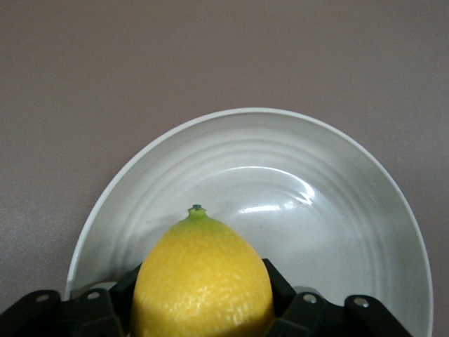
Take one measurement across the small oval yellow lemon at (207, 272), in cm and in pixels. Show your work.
Real size ≈ 5.3 cm
Edges: (139, 272), (267, 272)
Size in the image = 267 - 139 = 128 px
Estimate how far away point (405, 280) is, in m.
0.15
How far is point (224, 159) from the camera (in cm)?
16.2
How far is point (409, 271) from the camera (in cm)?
15.4
